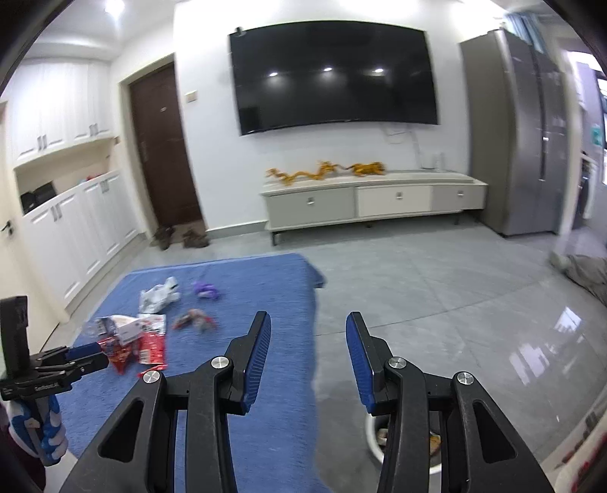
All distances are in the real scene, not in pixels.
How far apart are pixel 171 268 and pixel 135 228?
2.359m

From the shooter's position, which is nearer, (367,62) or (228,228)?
(367,62)

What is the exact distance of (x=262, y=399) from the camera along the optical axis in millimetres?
272

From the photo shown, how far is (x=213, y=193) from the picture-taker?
1792mm

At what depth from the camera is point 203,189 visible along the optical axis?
69.65 inches

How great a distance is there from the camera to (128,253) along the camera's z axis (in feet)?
6.769

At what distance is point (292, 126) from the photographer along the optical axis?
1.503 metres

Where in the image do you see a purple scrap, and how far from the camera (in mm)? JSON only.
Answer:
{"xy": [207, 290], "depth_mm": 468}

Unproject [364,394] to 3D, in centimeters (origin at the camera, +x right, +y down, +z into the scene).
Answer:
(2.2, 5.2, 7.7)

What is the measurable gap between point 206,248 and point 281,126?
1.151m

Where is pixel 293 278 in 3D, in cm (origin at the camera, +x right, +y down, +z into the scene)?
(-3.1, 4.4, 50.8)

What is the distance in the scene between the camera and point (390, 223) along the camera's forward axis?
1811 millimetres

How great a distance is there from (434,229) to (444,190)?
0.319 m

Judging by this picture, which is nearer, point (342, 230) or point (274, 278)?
point (274, 278)

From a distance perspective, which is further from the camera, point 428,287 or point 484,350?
point 428,287

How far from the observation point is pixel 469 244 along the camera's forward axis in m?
1.405

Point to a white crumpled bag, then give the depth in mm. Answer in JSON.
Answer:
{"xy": [159, 298], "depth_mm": 456}

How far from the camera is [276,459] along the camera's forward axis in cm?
19.6

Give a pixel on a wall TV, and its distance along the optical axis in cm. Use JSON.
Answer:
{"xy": [334, 76], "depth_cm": 129.1}

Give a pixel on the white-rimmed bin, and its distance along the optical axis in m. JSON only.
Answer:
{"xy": [374, 444], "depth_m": 0.333}

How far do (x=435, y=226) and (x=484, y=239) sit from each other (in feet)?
1.436

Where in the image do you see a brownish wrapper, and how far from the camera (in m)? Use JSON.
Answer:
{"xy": [195, 319], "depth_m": 0.388}

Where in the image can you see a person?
[584,273]
